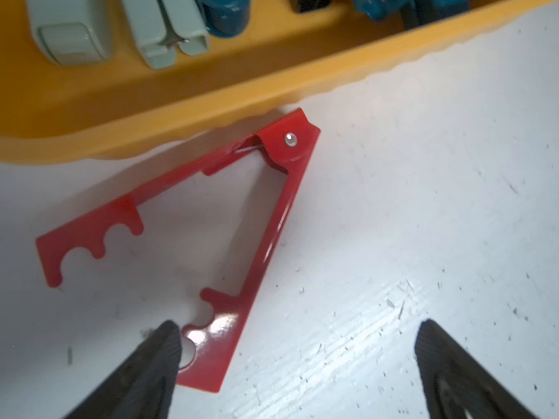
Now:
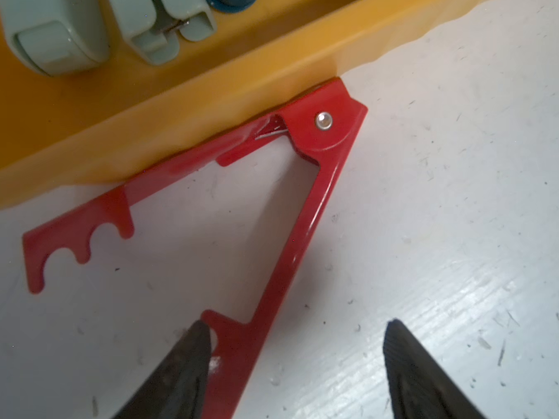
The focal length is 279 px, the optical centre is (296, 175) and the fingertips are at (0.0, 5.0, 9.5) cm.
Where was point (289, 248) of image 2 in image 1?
[266, 237]
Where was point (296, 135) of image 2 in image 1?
[270, 149]
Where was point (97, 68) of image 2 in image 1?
[101, 63]
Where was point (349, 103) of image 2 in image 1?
[308, 127]
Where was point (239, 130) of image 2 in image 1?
[224, 142]
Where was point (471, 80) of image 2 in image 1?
[393, 115]
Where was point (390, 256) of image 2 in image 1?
[330, 237]
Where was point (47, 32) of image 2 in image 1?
[68, 30]
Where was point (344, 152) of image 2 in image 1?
[305, 162]
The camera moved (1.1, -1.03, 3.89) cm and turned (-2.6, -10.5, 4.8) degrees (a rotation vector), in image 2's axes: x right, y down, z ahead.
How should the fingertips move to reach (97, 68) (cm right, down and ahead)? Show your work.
Match in image 1: (101, 63)
Lens distortion: small
With the camera's turn undone = (101, 63) rotated by (2.6, 10.5, -4.8) degrees = (159, 74)
Parallax in x = 159 - 97 = 62 px
Pixels from centre = 159 - 296 = -137 px
Depth = (focal length * move right - pixels from centre * move ahead) / parallax = (279 * 1.1 - (-137) * 3.89) / 62 = (306.9 - (-532.93)) / 62 = 839.83 / 62 = 13.5 cm
Right of the camera: about -9.6 cm
Down from the camera: about -4.8 cm
From the fingertips = (right, down, depth) - fingertips = (-9.6, -4.8, 13.5) - (0.0, 5.0, 9.5) = (-9.6, -9.8, 4.0) cm
If I closed now, would that point be between the fingertips? no
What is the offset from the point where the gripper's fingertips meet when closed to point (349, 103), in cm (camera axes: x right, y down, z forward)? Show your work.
Match in image 1: (308, 127)
Lens distortion: small
With the camera's turn undone = (308, 127) rotated by (2.6, 10.5, -4.8) degrees = (356, 109)
Parallax in x = 356 - 349 = 7 px, too small to triangulate
Depth: about 11.2 cm
Right of the camera: about 2.2 cm
Down from the camera: about -2.7 cm
From the fingertips = (right, down, depth) - fingertips = (2.2, -2.7, 11.2) - (0.0, 5.0, 9.5) = (2.2, -7.7, 1.7) cm
If I closed now, would that point be between the fingertips? no
